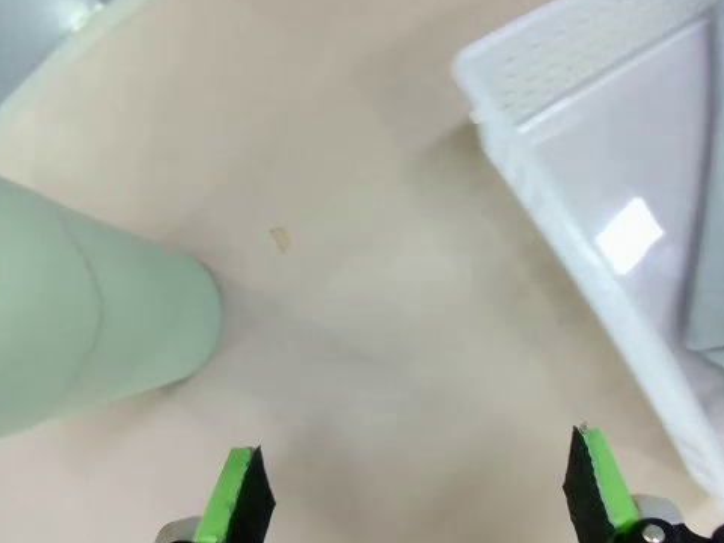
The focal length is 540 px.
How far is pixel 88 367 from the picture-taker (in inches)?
6.28

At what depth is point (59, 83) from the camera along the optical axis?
1.017 ft

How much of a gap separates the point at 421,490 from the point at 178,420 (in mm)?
127

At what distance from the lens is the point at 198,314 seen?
236 mm

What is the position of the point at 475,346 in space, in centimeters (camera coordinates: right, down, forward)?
(5.2, 3.4, 24.1)

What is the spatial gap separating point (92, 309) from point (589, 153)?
22.2 cm

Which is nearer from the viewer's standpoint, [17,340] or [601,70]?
[17,340]

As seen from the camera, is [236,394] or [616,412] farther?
[236,394]

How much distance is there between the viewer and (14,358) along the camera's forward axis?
0.12m

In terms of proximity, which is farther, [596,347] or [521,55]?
[596,347]

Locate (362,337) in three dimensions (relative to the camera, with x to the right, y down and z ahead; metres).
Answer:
(0.000, 0.030, 0.251)

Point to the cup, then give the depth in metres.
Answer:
(42,311), 0.131 metres

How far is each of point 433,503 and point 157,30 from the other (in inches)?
12.18

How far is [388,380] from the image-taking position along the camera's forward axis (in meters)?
0.24

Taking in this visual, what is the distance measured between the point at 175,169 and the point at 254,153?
0.151ft

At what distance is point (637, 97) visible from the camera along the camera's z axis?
0.791 feet

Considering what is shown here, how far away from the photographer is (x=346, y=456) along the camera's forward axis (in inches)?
9.59

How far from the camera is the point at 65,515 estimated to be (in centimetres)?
26.3
